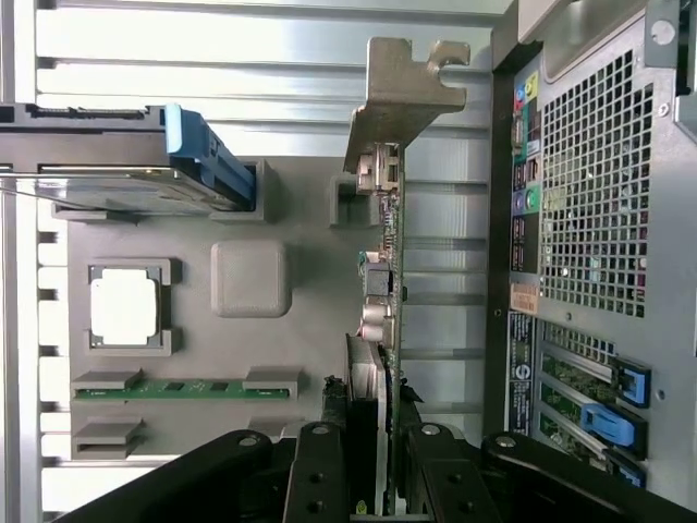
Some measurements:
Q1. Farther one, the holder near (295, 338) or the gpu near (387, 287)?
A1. holder

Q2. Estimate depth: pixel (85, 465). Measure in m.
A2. 0.304

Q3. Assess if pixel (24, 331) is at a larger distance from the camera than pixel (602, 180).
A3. Yes.

